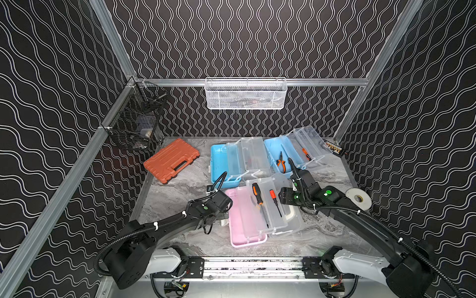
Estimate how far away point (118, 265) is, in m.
0.425
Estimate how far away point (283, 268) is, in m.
0.769
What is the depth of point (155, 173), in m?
0.990
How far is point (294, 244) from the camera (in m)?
0.823
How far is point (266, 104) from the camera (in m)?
0.916
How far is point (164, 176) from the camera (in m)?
0.979
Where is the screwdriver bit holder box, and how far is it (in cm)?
(337, 149), 113.6 cm
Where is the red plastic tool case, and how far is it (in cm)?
(165, 164), 102.8 cm
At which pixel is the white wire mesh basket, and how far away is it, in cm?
(237, 91), 60.8 cm
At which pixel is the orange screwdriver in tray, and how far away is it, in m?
(303, 150), 1.035 m
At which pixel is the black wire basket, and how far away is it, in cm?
(136, 117), 96.8 cm
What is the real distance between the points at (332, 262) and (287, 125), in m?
0.792
